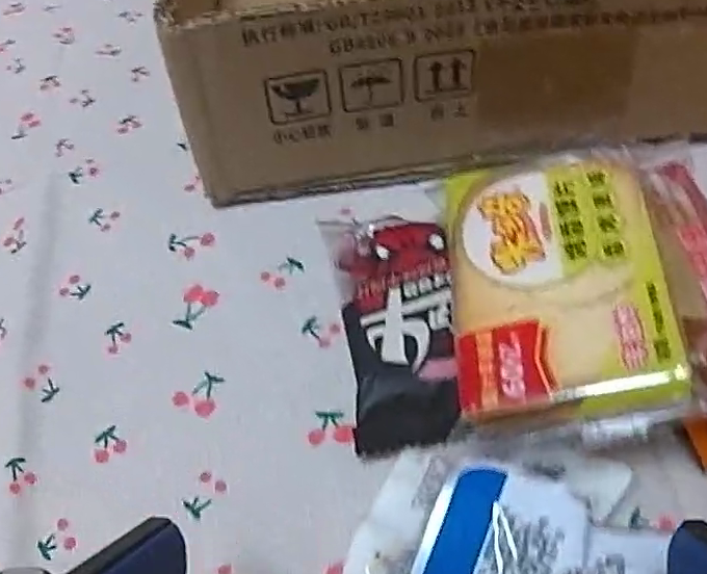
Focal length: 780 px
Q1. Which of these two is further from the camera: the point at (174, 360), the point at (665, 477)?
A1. point at (174, 360)

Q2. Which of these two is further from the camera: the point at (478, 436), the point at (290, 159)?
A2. point at (290, 159)

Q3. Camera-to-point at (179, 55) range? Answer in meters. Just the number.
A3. 0.224

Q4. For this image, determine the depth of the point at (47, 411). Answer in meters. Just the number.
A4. 0.227

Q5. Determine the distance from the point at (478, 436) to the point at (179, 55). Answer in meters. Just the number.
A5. 0.141

